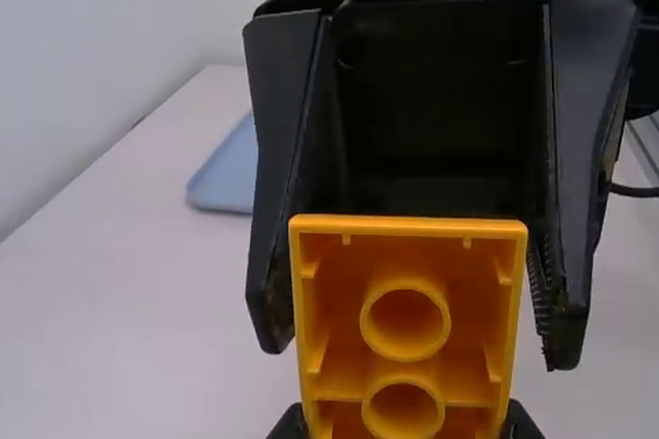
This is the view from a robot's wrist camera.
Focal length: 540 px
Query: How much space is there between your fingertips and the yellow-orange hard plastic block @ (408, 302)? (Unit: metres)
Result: About 0.027 metres.
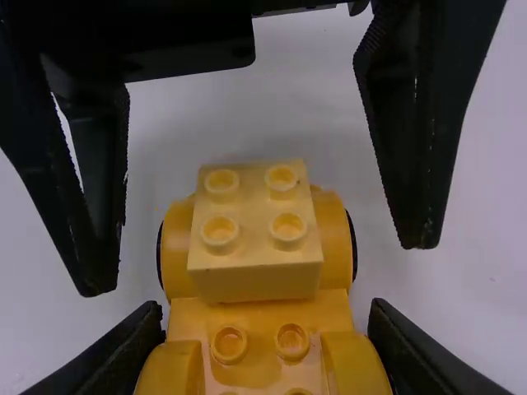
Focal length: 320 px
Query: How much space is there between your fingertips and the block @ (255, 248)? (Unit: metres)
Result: About 0.028 metres.
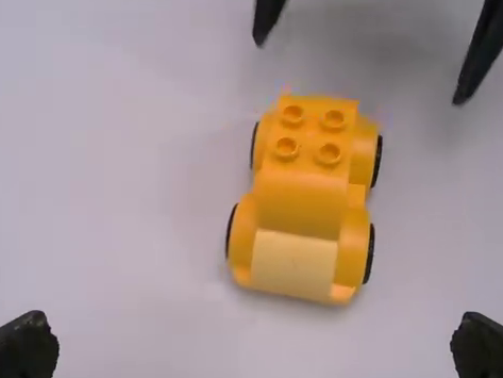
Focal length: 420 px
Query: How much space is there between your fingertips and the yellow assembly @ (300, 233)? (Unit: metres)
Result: About 0.069 metres.
